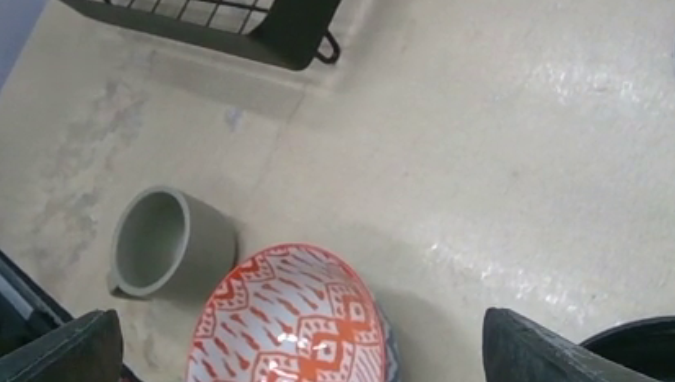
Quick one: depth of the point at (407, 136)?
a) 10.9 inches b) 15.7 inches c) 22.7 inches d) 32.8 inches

b

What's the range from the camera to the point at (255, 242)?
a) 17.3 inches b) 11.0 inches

a

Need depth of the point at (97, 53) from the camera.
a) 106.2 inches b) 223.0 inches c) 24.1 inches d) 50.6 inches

c

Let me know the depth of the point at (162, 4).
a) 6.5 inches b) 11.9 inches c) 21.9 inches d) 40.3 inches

c

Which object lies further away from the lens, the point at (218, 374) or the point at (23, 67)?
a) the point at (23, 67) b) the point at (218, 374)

a

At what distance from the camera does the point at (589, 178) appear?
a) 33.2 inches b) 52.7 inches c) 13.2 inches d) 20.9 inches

c

